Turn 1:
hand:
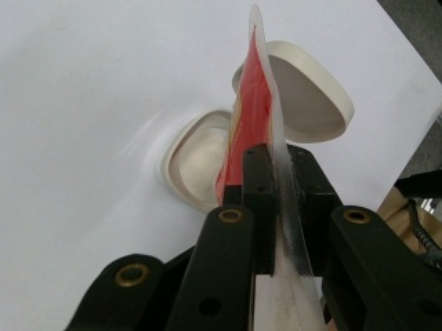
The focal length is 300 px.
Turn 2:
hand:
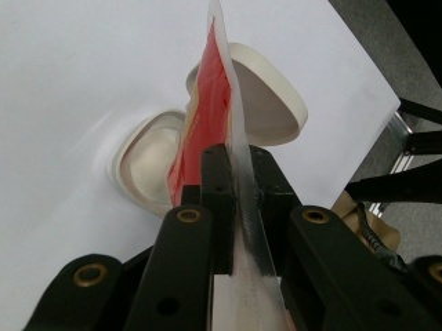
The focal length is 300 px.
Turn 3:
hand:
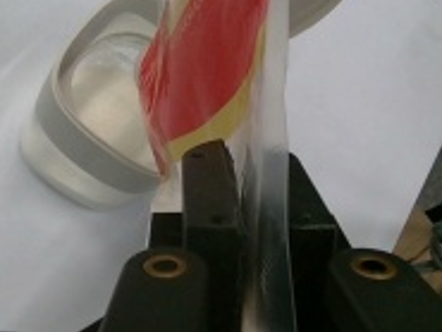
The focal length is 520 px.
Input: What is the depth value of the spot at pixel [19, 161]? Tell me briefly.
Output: Somewhere near 287 millimeters.
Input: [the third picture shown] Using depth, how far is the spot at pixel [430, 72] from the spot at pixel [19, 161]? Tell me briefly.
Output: Around 351 millimeters, point to point.
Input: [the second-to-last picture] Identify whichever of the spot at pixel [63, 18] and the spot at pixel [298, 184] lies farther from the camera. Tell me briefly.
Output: The spot at pixel [298, 184] sits farther back.
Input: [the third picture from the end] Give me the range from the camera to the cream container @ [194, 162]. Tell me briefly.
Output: It's 320 millimeters away.
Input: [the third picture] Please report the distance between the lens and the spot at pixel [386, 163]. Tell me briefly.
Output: Close to 418 millimeters.
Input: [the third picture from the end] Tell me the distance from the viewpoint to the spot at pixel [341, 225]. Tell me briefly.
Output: About 69 millimeters.
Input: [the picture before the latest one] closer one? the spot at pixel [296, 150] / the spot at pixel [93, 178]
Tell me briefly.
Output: the spot at pixel [93, 178]
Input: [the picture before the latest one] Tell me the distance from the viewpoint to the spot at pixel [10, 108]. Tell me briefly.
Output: The camera is 258 millimeters from the spot at pixel [10, 108].
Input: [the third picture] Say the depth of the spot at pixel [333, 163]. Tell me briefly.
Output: I'd say 393 millimeters.
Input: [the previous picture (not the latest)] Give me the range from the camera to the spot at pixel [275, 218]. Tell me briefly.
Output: 84 millimeters or so.
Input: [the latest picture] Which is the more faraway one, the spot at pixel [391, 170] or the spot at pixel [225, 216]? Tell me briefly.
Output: The farther one is the spot at pixel [391, 170].
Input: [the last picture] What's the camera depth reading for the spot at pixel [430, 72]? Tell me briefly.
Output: Close to 462 millimeters.
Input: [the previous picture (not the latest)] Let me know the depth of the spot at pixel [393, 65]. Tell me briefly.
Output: I'd estimate 1383 millimeters.
